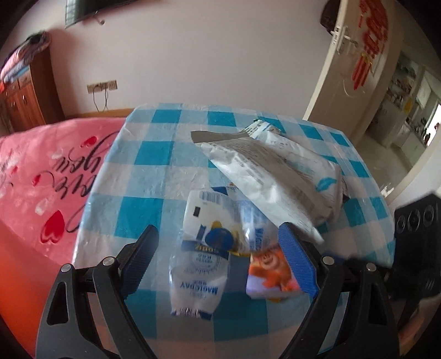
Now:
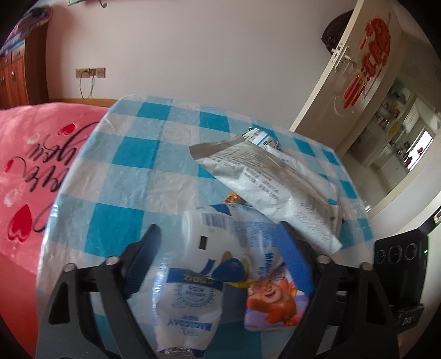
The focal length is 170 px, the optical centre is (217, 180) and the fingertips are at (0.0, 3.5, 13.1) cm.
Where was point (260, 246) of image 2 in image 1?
[251, 221]
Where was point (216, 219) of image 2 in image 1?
[210, 195]
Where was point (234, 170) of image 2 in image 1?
[227, 154]
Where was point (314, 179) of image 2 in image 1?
[312, 159]
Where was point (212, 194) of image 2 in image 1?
[220, 181]
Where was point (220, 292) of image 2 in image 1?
[225, 260]
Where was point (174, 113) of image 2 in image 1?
[185, 115]
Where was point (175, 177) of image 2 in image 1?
[188, 169]
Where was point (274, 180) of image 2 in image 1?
[260, 166]
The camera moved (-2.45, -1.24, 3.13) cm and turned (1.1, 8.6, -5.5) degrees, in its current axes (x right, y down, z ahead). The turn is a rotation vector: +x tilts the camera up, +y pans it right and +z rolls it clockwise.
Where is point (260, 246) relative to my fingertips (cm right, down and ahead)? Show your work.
Same point in image 1: (251, 221)
Lens distortion: small
Without the rotation = (251, 221) rotated by (-1.1, -8.6, 5.5) degrees = (221, 226)
Disparity in x = 221 - 260 = -39 px
Pixels from centre = 221 - 217 = 4 px
Depth = (focal length · move right - pixels from centre · move ahead) / disparity = (170 · (-2.45) - 4 · 3.13) / (-39) = (-416.5 - 12.52) / (-39) = -429.02 / (-39) = 11.0 cm
Right of the camera ≈ 3.0 cm
Down from the camera ≈ 4.6 cm
Offset = (right, down, depth) - fingertips = (3.0, 4.6, 11.0) - (0.0, 3.5, 13.1) = (3.0, 1.1, -2.1) cm
If I closed now, would that point be between the fingertips? maybe
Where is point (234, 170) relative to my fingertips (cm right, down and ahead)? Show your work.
Same point in image 1: (227, 154)
Lens distortion: small
Without the rotation = (227, 154) rotated by (-1.1, -8.6, 5.5) degrees = (204, 157)
Disparity in x = 204 - 234 = -30 px
Pixels from centre = 204 - 217 = -13 px
Depth = (focal length · move right - pixels from centre · move ahead) / disparity = (170 · (-2.45) - (-13) · 3.13) / (-30) = (-416.5 - (-40.69)) / (-30) = -375.81 / (-30) = 12.5 cm
Right of the camera = (x - centre x) · depth / focal length = (234 - 217) · 12.5 / 170 = 1.2 cm
Down from the camera = (y - centre y) · depth / focal length = (170 - 180) · 12.5 / 170 = -0.7 cm
Offset = (right, down, depth) - fingertips = (1.2, -0.7, 12.5) - (0.0, 3.5, 13.1) = (1.2, -4.2, -0.6) cm
If I closed now, would that point be between the fingertips? no
